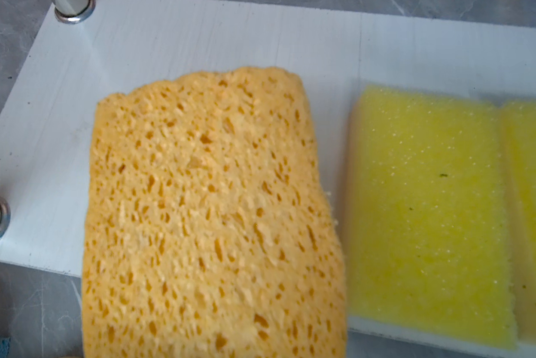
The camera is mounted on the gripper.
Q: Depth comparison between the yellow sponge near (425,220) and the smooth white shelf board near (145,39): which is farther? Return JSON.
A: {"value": "smooth white shelf board"}
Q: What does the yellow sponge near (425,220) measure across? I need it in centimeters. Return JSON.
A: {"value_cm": 7}
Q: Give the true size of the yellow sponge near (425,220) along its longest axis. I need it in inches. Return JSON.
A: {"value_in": 4}
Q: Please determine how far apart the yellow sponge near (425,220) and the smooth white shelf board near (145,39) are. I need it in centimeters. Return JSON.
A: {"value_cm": 20}
